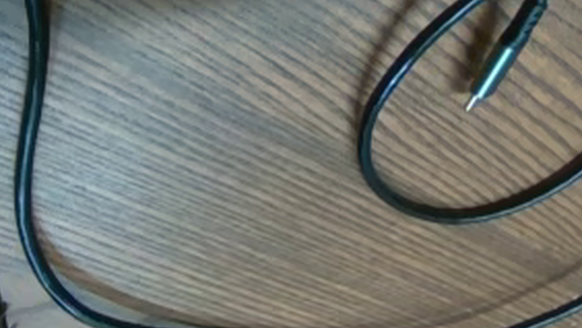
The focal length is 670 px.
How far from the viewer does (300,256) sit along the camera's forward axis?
253 millimetres

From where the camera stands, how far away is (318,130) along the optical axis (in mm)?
220

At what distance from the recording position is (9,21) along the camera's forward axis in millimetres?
177

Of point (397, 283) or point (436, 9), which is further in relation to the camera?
point (397, 283)

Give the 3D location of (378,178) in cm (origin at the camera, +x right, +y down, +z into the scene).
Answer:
(3.1, 0.5, 23.3)

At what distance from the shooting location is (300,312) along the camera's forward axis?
0.891 feet

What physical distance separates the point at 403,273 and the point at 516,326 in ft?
0.245

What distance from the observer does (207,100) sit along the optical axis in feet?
0.669

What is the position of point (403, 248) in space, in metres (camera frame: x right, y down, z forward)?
(0.044, 0.032, 0.263)

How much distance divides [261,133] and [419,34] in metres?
0.060

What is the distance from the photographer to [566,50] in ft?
0.730

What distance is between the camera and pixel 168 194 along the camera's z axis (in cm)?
22.2

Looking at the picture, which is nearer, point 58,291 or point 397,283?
point 58,291

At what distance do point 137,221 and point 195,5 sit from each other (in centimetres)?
7.8

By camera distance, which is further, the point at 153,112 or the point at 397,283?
the point at 397,283

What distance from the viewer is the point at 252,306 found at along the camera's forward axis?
0.263 meters

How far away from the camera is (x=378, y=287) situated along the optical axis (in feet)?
0.897

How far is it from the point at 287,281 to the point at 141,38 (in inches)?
4.49

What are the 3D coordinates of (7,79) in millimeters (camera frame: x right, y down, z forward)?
(-77, -23, 187)

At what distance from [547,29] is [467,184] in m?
0.066

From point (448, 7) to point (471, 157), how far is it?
0.073 metres

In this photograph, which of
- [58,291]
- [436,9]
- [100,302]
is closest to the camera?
[436,9]

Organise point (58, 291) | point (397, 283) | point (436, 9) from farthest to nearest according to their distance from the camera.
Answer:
1. point (397, 283)
2. point (58, 291)
3. point (436, 9)
